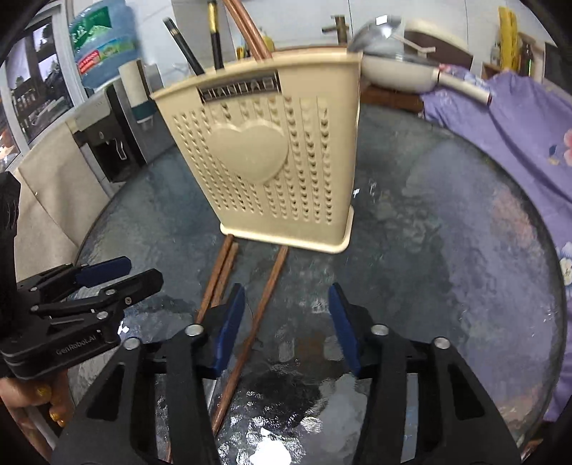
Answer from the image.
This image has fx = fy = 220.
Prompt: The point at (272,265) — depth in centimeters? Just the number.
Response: 20

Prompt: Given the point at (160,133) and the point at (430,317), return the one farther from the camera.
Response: point at (160,133)

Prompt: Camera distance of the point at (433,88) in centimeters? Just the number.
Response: 46

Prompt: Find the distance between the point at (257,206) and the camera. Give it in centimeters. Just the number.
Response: 18

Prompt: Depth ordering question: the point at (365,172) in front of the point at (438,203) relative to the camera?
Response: No

